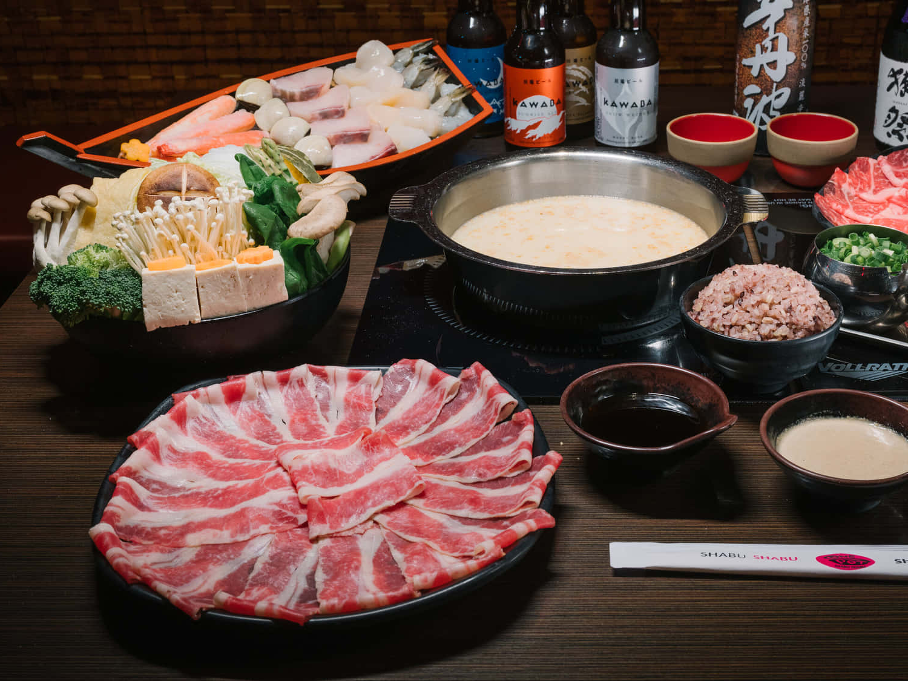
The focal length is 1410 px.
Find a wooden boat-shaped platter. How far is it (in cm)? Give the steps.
Position in the image: (365, 172)
Edges: (19, 144), (490, 112)
Size in pixels = √((490 - 19)² + (144 - 112)²) = 472 px
True size ≈ 42.5 cm
Depth = focal length · true size / size in pixels = 1410 · 42.5 / 472 = 127.0 cm
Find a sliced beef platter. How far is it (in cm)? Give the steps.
Position in the image: (322, 488)
Edges: (89, 530), (560, 457)
Size in pixels = √((560 - 89)² + (530 - 457)²) = 477 px
True size ≈ 29.8 cm
Depth = focal length · true size / size in pixels = 1410 · 29.8 / 477 = 88.1 cm
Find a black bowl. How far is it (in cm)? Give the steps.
Position in the image: (220, 330)
Edges: (69, 337), (336, 307)
Size in pixels = √((336 - 69)² + (337 - 307)²) = 269 px
True size ≈ 18.7 cm
Depth = focal length · true size / size in pixels = 1410 · 18.7 / 269 = 98.0 cm
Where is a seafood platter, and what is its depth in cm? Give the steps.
Position in the image: (307, 120)
Edges: (17, 144), (484, 102)
Size in pixels = √((484 - 17)² + (144 - 102)²) = 469 px
True size ≈ 43.9 cm
Depth = focal length · true size / size in pixels = 1410 · 43.9 / 469 = 132.0 cm
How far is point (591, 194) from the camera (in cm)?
124.1
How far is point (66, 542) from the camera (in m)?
0.892
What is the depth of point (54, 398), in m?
1.016
